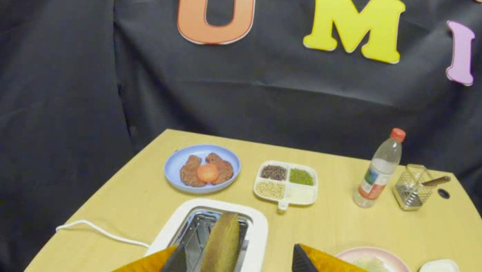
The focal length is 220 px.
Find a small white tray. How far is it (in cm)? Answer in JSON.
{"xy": [300, 194], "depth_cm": 52.2}
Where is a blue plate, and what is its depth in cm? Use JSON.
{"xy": [201, 151], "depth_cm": 65.5}
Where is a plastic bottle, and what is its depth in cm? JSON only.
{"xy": [385, 159], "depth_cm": 42.6}
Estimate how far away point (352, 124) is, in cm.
77.9
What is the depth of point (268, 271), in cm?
34.4
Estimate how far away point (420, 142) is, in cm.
74.7
